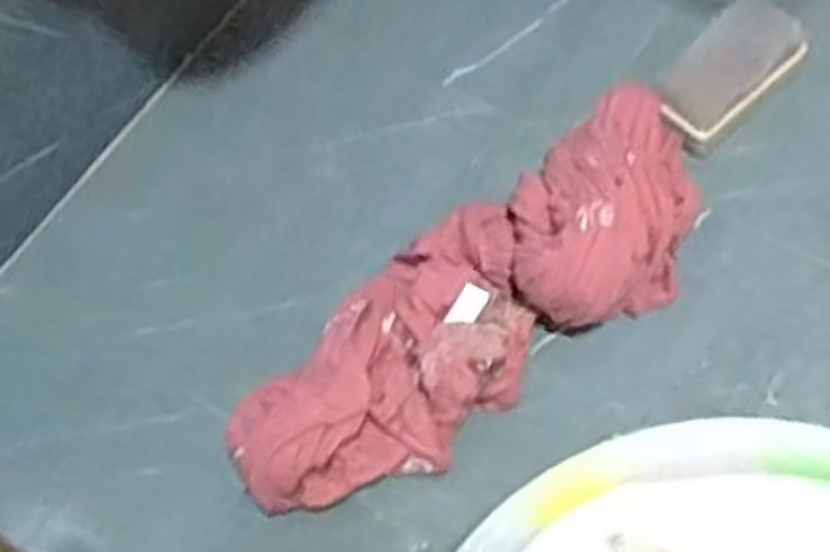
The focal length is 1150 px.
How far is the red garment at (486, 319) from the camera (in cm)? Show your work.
Edges: (249, 496), (687, 159)
Real span ~ 35.2 cm
Apparent span = sqrt((687 - 249)**2 + (496 - 159)**2) = 553 px
Distance from the camera = focal length * real span / apparent span = 1150 * 35.2 / 553 = 73.2 cm
